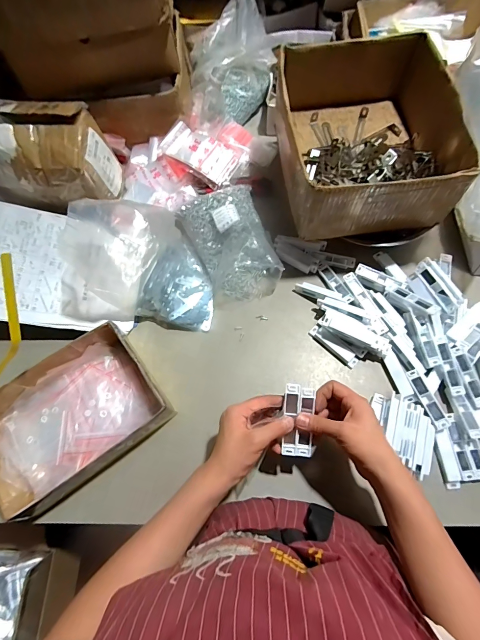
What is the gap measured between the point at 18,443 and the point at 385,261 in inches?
26.81

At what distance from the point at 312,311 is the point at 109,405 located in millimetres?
374

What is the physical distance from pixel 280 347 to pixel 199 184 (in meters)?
0.38

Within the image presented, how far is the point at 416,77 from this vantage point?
0.60 metres

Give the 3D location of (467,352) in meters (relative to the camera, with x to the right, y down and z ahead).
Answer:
(0.352, 0.051, 0.523)

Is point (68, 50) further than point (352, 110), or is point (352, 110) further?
point (352, 110)

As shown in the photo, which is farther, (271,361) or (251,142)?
(251,142)

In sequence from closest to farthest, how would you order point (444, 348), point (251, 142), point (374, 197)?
point (374, 197) < point (444, 348) < point (251, 142)

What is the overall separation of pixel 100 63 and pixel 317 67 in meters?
0.39

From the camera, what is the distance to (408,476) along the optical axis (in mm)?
378

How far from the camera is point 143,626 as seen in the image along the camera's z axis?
0.23m

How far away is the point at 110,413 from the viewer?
0.53m

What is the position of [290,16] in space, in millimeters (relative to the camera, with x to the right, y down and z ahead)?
(113, -672, 771)

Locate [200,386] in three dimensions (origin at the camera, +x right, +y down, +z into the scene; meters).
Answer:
(-0.066, 0.111, 0.566)

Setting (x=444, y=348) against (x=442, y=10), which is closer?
(x=444, y=348)

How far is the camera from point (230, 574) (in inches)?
9.83

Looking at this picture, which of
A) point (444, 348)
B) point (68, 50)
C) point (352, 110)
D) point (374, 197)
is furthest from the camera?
point (352, 110)

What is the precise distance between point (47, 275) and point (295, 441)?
1.628ft

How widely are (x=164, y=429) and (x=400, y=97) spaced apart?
72.6 centimetres

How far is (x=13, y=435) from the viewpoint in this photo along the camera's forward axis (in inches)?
20.61

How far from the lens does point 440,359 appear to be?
1.724 feet

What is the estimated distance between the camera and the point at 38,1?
1.655ft

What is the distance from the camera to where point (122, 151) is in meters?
0.70
